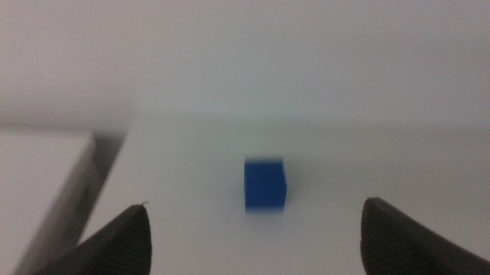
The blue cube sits 0.298 meters from the gripper's fingertips.
